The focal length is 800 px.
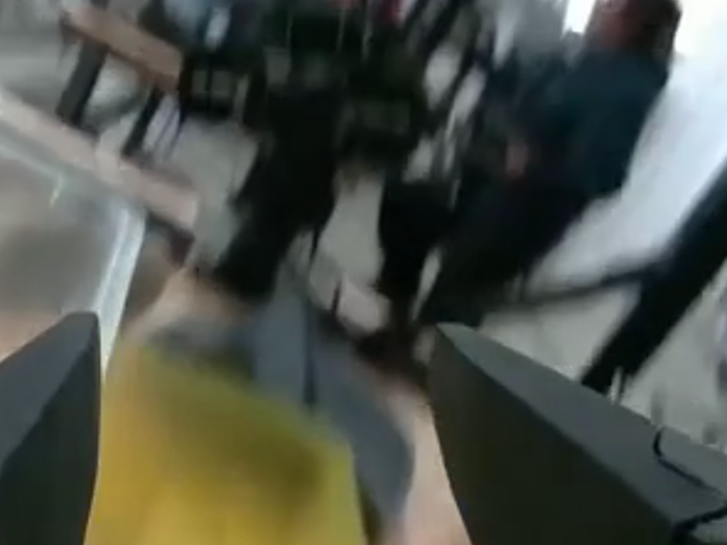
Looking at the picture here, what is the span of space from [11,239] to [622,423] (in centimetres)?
55.8

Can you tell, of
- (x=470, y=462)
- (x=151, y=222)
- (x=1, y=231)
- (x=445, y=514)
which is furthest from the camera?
(x=151, y=222)

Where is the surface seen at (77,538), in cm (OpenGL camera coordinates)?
(-3.3, -3.1, -8.9)

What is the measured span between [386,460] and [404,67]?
30.1 cm

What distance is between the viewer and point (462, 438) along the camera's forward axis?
101 mm

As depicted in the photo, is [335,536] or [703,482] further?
[335,536]

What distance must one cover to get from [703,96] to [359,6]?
3914mm

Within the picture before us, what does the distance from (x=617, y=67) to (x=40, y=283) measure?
2.09 m

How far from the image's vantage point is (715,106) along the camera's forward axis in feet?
13.62

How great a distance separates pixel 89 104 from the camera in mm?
2146

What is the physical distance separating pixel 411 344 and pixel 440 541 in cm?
28.1

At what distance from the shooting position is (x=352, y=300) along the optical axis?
35.45 inches

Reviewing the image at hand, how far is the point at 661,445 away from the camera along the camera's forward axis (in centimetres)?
7.9

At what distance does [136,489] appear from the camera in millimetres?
463

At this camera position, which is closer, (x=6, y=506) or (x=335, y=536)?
(x=6, y=506)

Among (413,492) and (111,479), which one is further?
(413,492)

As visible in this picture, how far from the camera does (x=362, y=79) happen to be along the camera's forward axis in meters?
0.62

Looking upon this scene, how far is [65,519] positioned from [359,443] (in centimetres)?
55.7

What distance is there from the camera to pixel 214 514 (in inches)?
19.13

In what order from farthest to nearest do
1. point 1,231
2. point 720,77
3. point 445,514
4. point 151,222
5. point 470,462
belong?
point 720,77
point 151,222
point 445,514
point 1,231
point 470,462

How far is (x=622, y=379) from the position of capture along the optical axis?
33.86 inches

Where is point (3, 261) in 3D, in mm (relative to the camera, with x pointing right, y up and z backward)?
(-270, 7, -562)

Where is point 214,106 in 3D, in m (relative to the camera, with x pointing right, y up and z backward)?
(-0.119, 0.133, -0.621)
